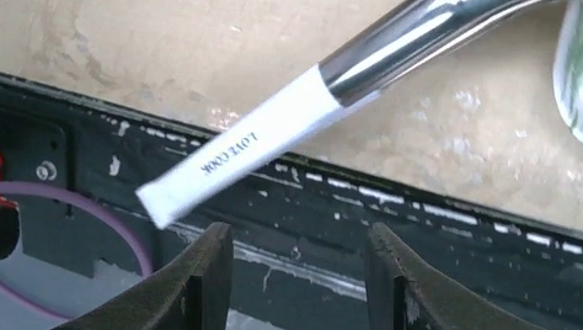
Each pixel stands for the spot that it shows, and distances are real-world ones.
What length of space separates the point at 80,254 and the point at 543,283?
0.31m

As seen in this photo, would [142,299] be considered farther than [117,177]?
No

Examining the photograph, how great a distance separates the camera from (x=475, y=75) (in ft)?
0.86

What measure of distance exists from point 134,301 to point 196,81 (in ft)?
0.79

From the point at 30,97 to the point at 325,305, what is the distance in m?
0.24

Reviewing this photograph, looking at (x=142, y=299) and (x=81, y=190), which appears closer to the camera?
(x=142, y=299)

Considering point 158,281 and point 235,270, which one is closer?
point 158,281

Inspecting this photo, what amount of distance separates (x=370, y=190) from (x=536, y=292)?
0.10 metres

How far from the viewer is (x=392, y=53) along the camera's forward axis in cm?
21.5

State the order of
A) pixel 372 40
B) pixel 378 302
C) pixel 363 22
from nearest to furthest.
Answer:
pixel 378 302 < pixel 372 40 < pixel 363 22

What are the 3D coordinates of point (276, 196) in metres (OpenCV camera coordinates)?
(-0.009, 0.019, 0.320)

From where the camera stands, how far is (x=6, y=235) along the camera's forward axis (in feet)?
1.36

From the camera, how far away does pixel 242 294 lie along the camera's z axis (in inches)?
13.64

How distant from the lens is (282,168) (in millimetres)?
314

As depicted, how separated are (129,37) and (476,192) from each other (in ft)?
0.72

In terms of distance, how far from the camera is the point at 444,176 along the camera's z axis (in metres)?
0.28

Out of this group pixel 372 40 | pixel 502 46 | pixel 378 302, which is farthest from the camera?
pixel 502 46

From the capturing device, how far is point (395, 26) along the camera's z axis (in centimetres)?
21.3

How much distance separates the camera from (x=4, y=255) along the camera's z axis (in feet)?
1.38

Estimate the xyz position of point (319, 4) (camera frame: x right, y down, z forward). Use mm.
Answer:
(15, -83, 279)

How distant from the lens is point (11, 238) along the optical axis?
0.41 metres

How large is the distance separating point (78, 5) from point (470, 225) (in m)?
0.27

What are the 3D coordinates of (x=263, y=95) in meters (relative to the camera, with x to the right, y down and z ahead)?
(-0.016, -0.040, 0.306)
